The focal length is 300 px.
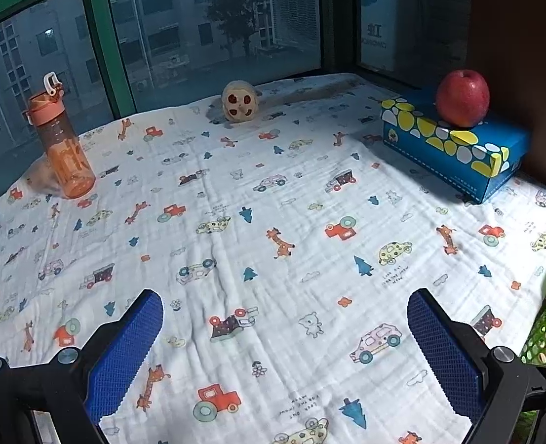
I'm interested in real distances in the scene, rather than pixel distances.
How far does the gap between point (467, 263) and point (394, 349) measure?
14.0 centimetres

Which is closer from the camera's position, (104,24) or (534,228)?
(534,228)

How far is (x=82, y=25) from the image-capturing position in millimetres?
435

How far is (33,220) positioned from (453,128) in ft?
2.447

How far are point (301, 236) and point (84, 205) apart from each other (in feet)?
1.297

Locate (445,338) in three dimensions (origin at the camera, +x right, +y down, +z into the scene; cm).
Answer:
(5.3, 3.7, 7.8)

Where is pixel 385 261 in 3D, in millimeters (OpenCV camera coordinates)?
(126, 45, 325)

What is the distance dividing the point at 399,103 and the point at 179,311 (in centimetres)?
44.1

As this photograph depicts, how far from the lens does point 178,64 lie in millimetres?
614

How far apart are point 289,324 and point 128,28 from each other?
2.098 ft

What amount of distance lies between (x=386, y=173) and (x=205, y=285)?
310 mm

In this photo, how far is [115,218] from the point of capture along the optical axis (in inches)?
17.29

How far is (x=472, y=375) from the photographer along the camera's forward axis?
0.060 m

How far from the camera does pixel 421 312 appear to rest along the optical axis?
0.098 meters

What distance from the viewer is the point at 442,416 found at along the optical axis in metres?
0.187

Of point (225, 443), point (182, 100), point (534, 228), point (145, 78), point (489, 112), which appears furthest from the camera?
point (182, 100)

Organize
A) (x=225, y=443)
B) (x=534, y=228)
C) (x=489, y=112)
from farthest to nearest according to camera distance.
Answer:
(x=489, y=112)
(x=534, y=228)
(x=225, y=443)

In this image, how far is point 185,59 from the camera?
24.20 inches

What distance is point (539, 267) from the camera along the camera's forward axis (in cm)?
26.0

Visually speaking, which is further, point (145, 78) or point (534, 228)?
point (145, 78)

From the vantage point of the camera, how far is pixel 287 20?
683 millimetres

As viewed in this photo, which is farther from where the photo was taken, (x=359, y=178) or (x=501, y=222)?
(x=359, y=178)

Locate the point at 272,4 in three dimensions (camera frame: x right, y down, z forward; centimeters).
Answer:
(-0.6, -55.3, 63.5)
